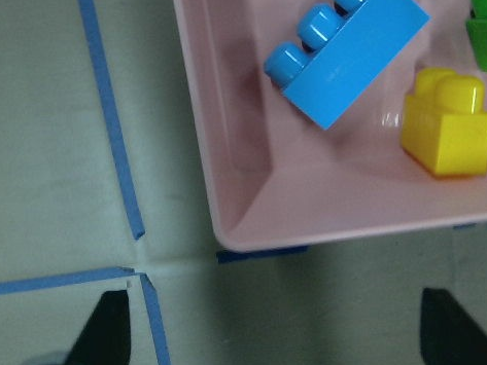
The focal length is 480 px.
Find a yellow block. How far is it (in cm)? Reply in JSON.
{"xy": [447, 133], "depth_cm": 28.1}
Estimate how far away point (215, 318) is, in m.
0.38
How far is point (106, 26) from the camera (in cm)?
32.3
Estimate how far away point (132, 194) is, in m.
0.35
